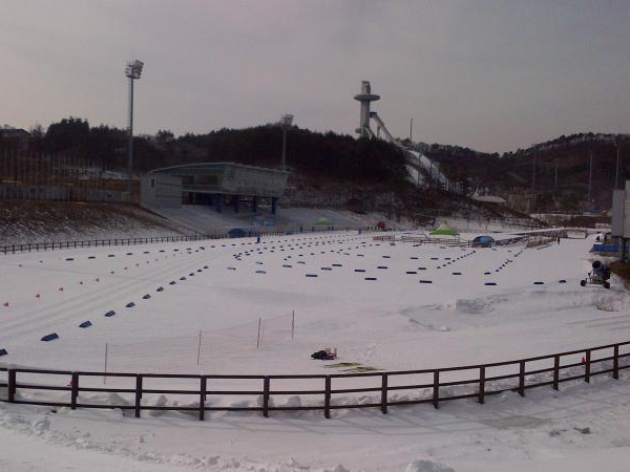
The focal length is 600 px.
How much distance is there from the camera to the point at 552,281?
116 feet

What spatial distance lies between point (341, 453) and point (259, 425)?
1811mm

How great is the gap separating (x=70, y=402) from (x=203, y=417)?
2.63 m

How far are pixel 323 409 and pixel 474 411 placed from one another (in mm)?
3304

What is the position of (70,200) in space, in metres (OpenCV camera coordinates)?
(-30.41, -4.38, 73.17)

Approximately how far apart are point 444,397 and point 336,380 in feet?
10.9

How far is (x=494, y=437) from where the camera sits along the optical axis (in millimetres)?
11616

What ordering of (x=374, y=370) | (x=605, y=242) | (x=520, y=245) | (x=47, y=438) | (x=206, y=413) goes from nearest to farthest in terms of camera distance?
1. (x=47, y=438)
2. (x=206, y=413)
3. (x=374, y=370)
4. (x=605, y=242)
5. (x=520, y=245)

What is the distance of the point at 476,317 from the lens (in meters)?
26.1

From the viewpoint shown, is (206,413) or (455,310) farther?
(455,310)

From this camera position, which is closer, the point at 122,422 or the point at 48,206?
the point at 122,422

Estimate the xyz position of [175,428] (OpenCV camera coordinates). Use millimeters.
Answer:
(-2537, 3514, 10833)

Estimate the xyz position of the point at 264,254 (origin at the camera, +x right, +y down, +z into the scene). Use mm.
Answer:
(-4247, 1527, 49856)

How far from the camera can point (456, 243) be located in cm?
6680

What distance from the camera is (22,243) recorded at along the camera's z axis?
50962 mm

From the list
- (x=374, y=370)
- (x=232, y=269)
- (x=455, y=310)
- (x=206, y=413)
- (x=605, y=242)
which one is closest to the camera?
(x=206, y=413)

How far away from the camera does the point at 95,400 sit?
11.6 meters

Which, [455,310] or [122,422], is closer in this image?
[122,422]

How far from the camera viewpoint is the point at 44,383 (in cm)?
1363

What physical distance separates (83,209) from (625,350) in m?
59.3

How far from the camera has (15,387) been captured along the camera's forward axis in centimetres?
1122

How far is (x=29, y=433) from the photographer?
9745 mm

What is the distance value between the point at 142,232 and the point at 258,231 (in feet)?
53.8
